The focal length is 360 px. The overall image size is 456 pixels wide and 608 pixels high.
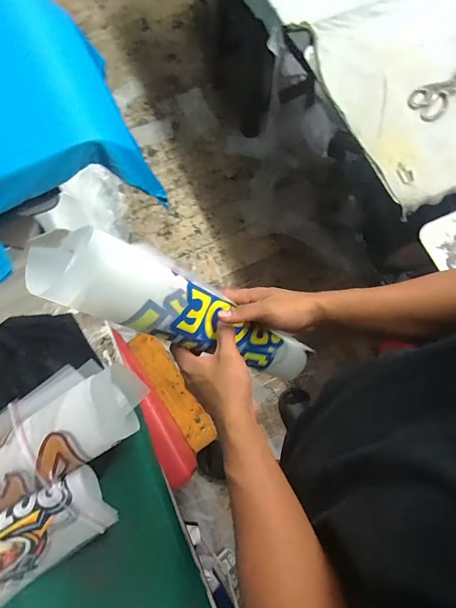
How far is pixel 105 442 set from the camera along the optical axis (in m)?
0.52

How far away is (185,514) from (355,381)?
3.571 feet

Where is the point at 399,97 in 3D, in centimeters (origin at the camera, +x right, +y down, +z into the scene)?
(35.1, -42.1, 74.4)

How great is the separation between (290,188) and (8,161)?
1.23 meters

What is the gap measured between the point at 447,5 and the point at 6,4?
2.962 ft

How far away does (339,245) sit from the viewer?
4.995 ft

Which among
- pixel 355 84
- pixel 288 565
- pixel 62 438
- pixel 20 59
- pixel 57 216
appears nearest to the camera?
pixel 288 565

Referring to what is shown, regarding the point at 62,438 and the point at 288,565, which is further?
the point at 62,438

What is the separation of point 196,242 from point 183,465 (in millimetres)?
1015

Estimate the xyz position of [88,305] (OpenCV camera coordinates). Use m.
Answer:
(-0.130, 0.002, 0.347)

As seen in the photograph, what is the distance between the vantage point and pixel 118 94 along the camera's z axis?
194.8 centimetres

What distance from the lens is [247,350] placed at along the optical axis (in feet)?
1.52

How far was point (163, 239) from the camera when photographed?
161.6 cm

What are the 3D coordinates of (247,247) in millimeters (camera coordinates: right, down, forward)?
(85, -246, 1595)

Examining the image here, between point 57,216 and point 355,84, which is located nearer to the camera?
point 355,84

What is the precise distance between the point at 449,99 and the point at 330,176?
0.89m

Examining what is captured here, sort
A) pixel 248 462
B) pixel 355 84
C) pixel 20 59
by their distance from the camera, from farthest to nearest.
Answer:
pixel 355 84
pixel 20 59
pixel 248 462

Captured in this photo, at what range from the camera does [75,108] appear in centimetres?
68.7

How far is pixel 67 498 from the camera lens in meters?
0.50

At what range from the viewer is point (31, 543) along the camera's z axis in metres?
0.50

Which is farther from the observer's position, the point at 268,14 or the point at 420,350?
the point at 268,14

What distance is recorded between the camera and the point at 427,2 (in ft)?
2.64

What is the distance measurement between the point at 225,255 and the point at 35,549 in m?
1.22
